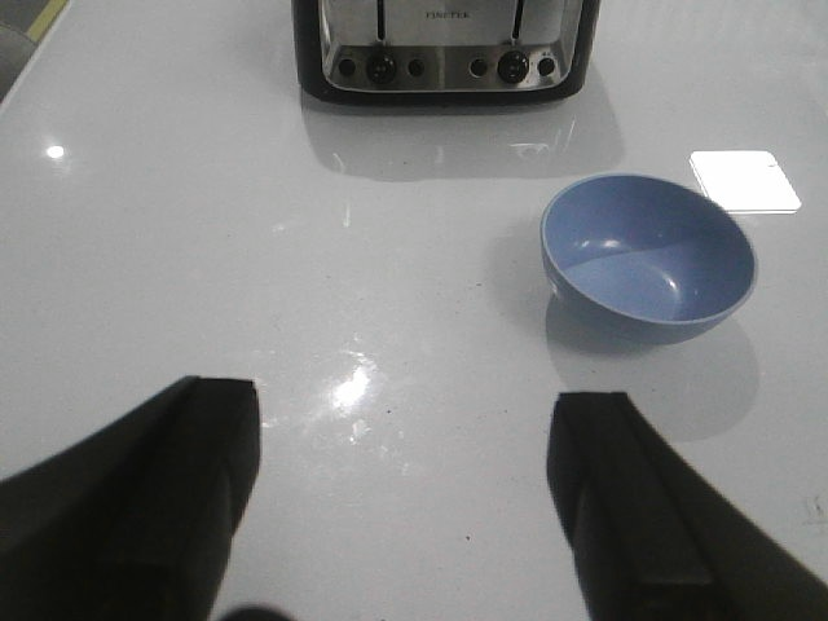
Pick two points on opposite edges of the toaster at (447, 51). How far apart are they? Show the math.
Physical span ≈ 25.8 cm
Edges: (296, 51), (589, 51)
Span in pixels = 589 − 296 = 293 px
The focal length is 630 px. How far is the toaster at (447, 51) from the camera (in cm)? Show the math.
Depth = focal length × physical span / span in pixels = 630 × 25.8 / 293 = 55.5 cm
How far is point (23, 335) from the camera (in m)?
0.420
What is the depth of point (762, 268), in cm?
47.5
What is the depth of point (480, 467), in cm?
36.5
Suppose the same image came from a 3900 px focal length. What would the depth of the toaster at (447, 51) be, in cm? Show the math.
Depth = focal length × physical span / span in pixels = 3900 × 25.8 / 293 = 343.4 cm
